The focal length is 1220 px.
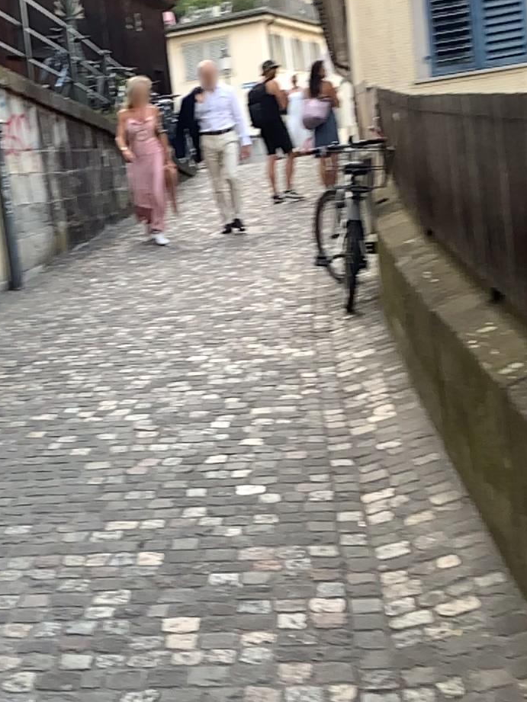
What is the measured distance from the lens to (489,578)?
3348 millimetres

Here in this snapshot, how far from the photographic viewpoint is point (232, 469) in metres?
4.67

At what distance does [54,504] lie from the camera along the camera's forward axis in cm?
443

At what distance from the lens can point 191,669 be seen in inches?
122

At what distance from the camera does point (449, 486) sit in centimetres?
414

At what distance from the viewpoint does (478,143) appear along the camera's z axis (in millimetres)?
3705

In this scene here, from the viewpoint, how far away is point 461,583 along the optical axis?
132 inches

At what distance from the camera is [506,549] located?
3.28 meters
